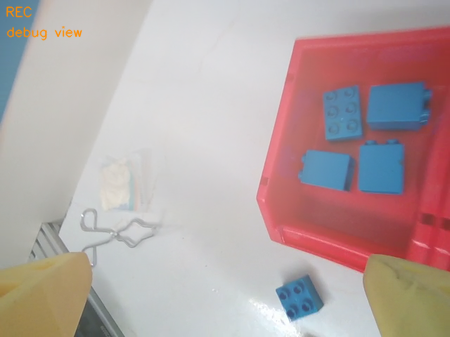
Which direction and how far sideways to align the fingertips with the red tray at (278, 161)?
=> right 4.3 centimeters
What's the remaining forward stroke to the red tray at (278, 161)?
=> 14.2 centimeters
